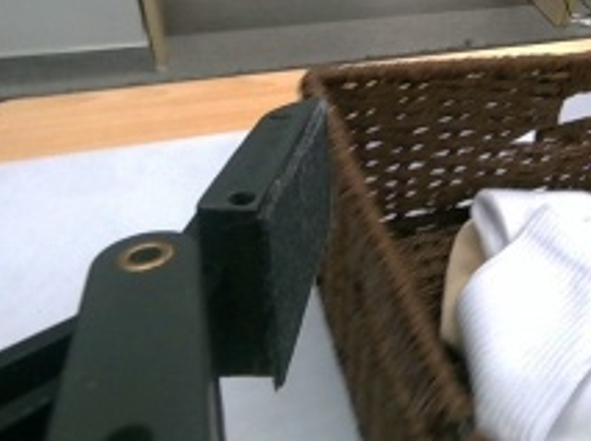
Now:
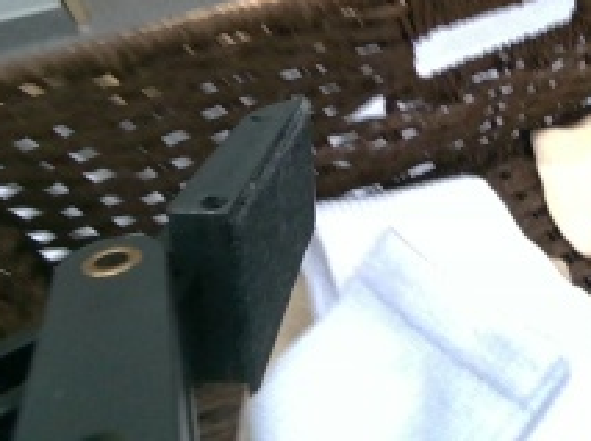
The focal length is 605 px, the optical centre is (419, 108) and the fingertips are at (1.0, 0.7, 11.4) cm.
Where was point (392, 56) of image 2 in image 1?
[549, 106]
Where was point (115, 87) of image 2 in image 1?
[406, 91]
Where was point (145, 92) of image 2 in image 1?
[419, 99]
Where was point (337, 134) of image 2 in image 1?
[505, 150]
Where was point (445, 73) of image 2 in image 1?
[574, 123]
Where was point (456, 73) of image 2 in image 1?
[580, 124]
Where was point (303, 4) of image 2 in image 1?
[515, 61]
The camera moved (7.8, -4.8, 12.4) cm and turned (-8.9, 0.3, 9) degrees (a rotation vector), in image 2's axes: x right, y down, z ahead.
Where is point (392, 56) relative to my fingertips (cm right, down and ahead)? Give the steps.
In image 1: (549, 106)
Lens distortion: small
Without the rotation = (549, 106) rotated by (8.9, -0.3, -9) degrees = (538, -9)
Disparity in x = 538 − 392 = 146 px
Pixels from centre = 538 − 419 = 119 px
Depth = (focal length × move right − pixels from centre × move ahead) / disparity = (605 × 7.8 − 119 × 12.4) / 146 = (4719 − 1475.6) / 146 = 3243.4 / 146 = 22.2 cm
Right of the camera = (x − centre x) × depth / focal length = (392 − 419) × 22.2 / 605 = -1.0 cm
Down from the camera = (y − centre y) × depth / focal length = (56 − 108) × 22.2 / 605 = -1.9 cm
From the fingertips = (right, down, depth) − fingertips = (-1.0, -1.9, 22.2) − (1.0, 0.7, 11.4) = (-2.0, -2.6, 10.8) cm
Between the fingers? no
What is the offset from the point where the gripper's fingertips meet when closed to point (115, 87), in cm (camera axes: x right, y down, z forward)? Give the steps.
In image 1: (406, 91)
Lens distortion: small
Without the rotation = (406, 91) rotated by (8.9, -0.3, -9) degrees = (393, -1)
Disparity in x = 393 − 115 = 278 px
Pixels from centre = 393 − 419 = -26 px
Depth = (focal length × move right − pixels from centre × move ahead) / disparity = (605 × 7.8 − (-26) × 12.4) / 278 = (4719 − (-322.4)) / 278 = 5041.4 / 278 = 18.1 cm
Right of the camera = (x − centre x) × depth / focal length = (115 − 419) × 18.1 / 605 = -9.1 cm
Down from the camera = (y − centre y) × depth / focal length = (87 − 108) × 18.1 / 605 = -0.6 cm
From the fingertips = (right, down, depth) − fingertips = (-9.1, -0.6, 18.1) − (1.0, 0.7, 11.4) = (-10.1, -1.3, 6.7) cm
Between the fingers? no
